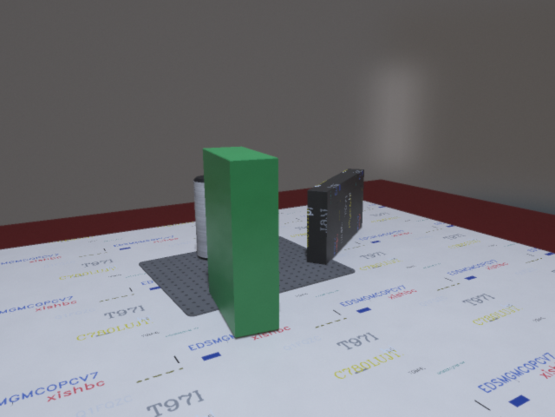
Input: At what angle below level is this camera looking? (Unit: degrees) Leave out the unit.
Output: 13
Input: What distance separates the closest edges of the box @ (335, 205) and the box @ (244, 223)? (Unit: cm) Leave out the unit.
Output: 13
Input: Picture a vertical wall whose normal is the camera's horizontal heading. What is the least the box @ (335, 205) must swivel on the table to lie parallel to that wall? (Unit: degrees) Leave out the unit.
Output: 66
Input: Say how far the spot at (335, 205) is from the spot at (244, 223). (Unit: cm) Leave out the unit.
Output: 29
